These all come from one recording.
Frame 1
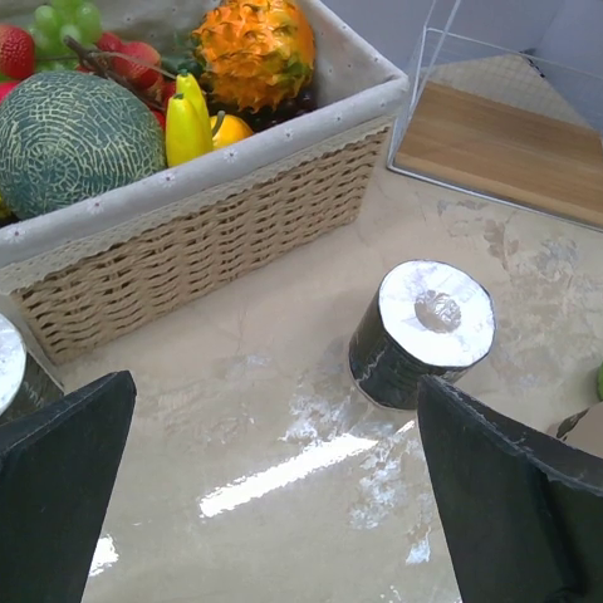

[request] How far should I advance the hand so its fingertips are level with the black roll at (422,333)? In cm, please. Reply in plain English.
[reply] The approach-axis offset between the TCP and the black roll at (422,333) is 15 cm.
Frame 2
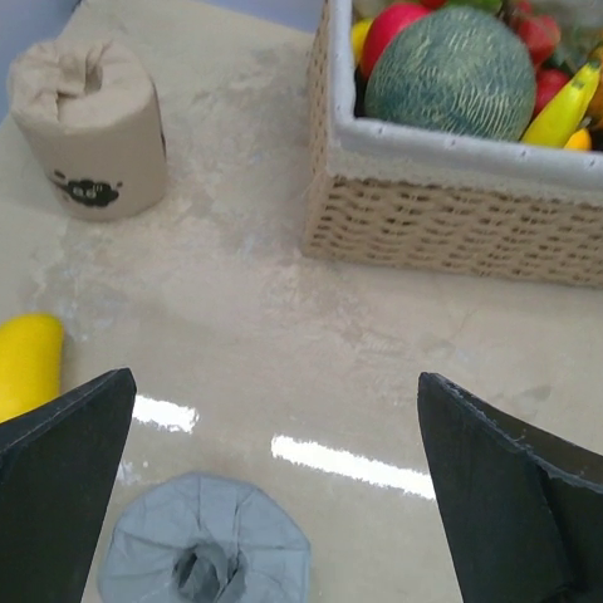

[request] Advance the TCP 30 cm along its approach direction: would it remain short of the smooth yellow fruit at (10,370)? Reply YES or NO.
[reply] NO
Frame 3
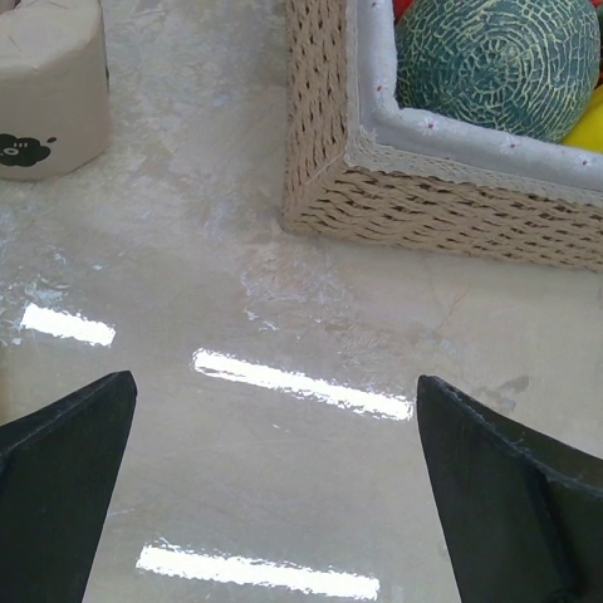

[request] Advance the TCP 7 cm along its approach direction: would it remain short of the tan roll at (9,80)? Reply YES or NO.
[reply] YES
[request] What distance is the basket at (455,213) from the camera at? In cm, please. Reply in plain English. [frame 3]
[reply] The depth at the basket at (455,213) is 34 cm.
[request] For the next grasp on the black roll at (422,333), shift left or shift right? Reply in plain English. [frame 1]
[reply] Compared with the jaws, the black roll at (422,333) is off to the right.
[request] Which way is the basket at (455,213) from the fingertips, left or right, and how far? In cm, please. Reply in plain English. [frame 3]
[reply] In the left-right direction, the basket at (455,213) is displaced from the claw by 12 cm to the right.
